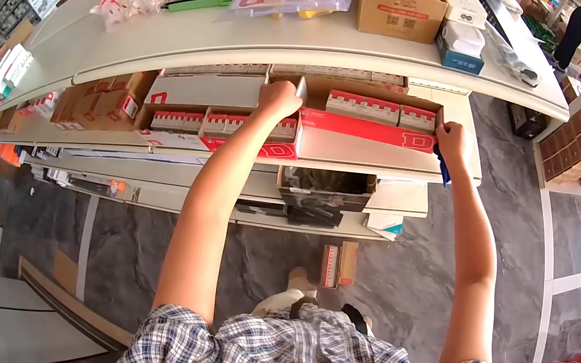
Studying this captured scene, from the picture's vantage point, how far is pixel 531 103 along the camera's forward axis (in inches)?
9.70

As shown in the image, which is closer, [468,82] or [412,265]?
[468,82]

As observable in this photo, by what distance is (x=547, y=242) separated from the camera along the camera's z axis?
1266mm

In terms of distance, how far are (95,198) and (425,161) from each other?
2280 mm

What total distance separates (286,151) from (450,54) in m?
0.386

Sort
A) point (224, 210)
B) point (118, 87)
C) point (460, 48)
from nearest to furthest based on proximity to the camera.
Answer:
point (460, 48), point (224, 210), point (118, 87)

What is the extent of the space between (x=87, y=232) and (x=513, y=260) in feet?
10.569

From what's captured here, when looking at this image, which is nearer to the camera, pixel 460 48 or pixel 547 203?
pixel 460 48

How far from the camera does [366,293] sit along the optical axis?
1.353m

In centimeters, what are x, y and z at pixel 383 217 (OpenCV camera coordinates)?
(47.1, 18.5, 125.8)

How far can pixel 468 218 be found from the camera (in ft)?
1.182

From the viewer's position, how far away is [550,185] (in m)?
1.406

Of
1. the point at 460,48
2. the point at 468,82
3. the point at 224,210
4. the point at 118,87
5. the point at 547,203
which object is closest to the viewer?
the point at 460,48

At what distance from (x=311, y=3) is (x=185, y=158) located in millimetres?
950

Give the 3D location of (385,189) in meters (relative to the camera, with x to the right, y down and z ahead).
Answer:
(0.345, 0.030, 0.908)

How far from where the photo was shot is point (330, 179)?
0.838 meters

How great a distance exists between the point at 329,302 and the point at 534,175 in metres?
1.986

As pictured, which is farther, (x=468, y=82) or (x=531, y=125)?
(x=531, y=125)

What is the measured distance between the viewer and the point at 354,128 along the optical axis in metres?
0.554

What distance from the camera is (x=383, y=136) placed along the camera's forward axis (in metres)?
0.543

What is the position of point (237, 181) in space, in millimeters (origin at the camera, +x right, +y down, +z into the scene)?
(-83, 0, 402)

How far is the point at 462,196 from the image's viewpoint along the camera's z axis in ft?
1.255

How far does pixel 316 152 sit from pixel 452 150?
0.299 meters
